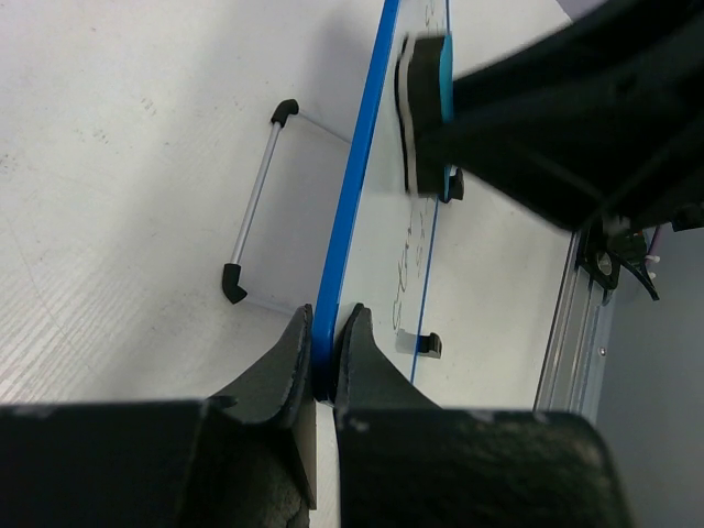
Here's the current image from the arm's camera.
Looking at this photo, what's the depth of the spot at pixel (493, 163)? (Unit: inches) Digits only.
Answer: 7.1
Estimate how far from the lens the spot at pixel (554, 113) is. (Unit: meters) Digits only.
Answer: 0.153
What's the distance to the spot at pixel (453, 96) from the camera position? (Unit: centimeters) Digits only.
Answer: 19.6
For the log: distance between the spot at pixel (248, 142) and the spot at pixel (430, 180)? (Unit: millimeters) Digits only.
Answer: 160
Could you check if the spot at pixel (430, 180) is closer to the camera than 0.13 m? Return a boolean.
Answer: False
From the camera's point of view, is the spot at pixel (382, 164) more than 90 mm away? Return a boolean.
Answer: True
